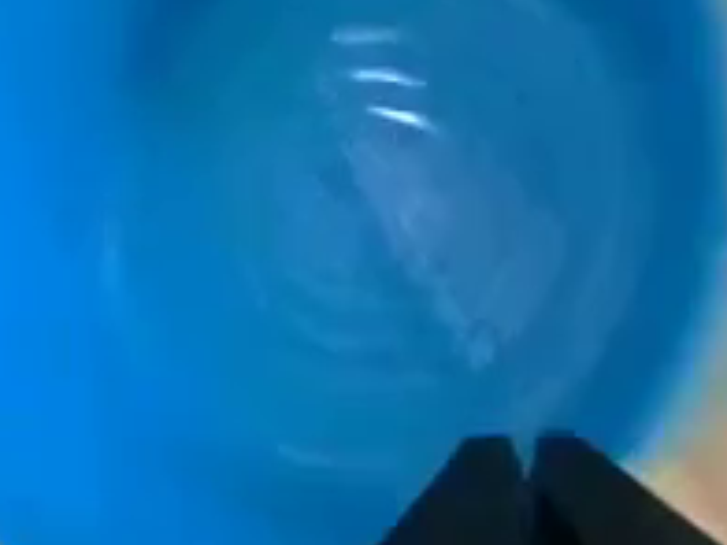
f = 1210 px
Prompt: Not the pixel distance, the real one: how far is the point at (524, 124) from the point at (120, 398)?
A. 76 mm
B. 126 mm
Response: A

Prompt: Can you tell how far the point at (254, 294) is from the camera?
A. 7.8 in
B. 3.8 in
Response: A

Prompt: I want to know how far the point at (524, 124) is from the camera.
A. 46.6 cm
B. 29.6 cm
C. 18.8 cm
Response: C

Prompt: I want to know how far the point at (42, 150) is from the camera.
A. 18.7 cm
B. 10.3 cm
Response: A

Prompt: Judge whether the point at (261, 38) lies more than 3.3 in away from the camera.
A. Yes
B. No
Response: A

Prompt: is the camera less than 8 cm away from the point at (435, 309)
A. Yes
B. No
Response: B

